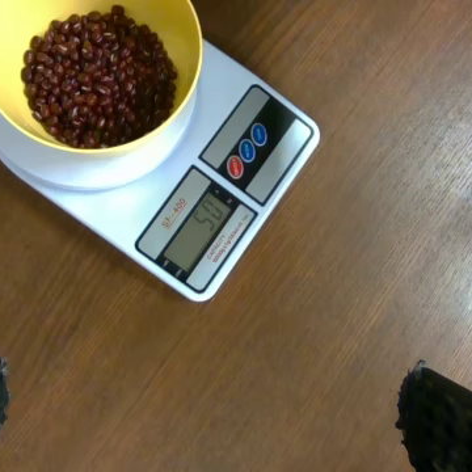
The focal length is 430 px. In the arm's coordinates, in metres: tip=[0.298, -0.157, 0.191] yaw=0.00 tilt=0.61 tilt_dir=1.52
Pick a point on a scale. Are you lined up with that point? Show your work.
Scale: at (185, 205)
Where the gripper would land if lowered straight down: (197, 328)
Gap right in the image ≈ -0.009 m
Gap up in the image ≈ 0.082 m
Image right, in the arm's axes = (cos(yaw), sin(yaw)) = (cos(0.00), sin(0.00)) = (1.000, 0.000)
Image up, in the arm's axes = (-sin(yaw), cos(yaw)) = (0.000, 1.000)
Move = gap right * image right + gap up * image up = -0.009 * (1.000, 0.000) + 0.082 * (0.000, 1.000) = (-0.009, 0.082) m
New position = tip + move = (0.298, -0.157) + (-0.009, 0.082) = (0.289, -0.075) m
Distance to move = sqrt((-0.009)^2 + 0.082^2) = 0.082 m
Lined up (within 0.02 m)? 0.082 >= 0.02, so no
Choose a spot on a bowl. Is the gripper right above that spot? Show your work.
Bowl: at (16, 20)
Where the gripper would land if lowered straight down: (197, 328)
Gap right in the image ≈ -0.108 m
Gap up in the image ≈ 0.177 m
Image right, in the arm's axes = (cos(yaw), sin(yaw)) = (cos(0.00), sin(0.00)) = (1.000, 0.000)
Image up, in the arm's axes = (-sin(yaw), cos(yaw)) = (0.000, 1.000)
Move = gap right * image right + gap up * image up = -0.108 * (1.000, 0.000) + 0.177 * (0.000, 1.000) = (-0.108, 0.177) m
New position = tip + move = (0.298, -0.157) + (-0.108, 0.177) = (0.190, 0.020) m
Distance to move = sqrt((-0.108)^2 + 0.177^2) = 0.207 m
Lined up (within 0.02 m)? 0.207 >= 0.02, so no
